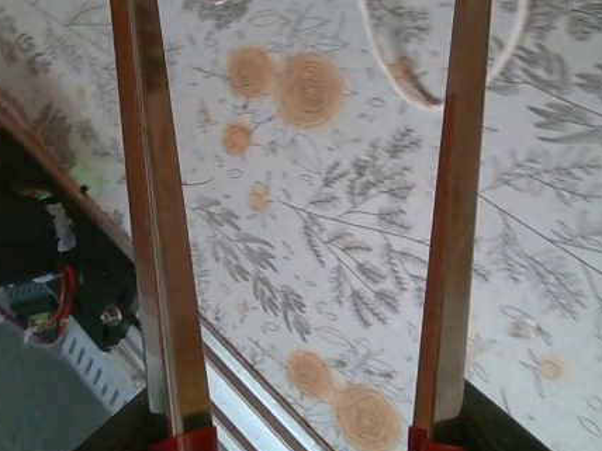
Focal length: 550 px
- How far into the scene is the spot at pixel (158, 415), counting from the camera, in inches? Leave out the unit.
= 3.0
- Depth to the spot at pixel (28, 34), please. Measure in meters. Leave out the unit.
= 0.410
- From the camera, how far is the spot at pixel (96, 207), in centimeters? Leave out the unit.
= 39.4
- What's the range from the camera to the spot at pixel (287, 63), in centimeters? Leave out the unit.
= 29.4
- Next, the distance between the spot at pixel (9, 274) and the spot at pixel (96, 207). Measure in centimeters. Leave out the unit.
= 7.3
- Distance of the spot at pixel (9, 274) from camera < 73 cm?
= yes
